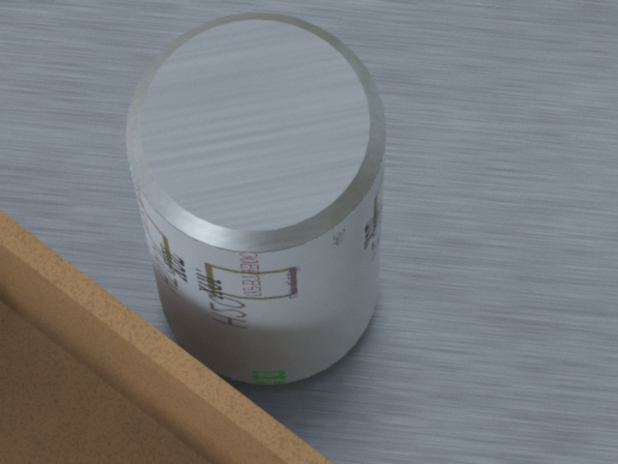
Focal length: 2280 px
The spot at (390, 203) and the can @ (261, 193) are 5.3 in apart.
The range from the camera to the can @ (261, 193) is 22.3 in.
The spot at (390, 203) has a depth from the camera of 27.5 in.
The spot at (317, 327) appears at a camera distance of 24.9 in.
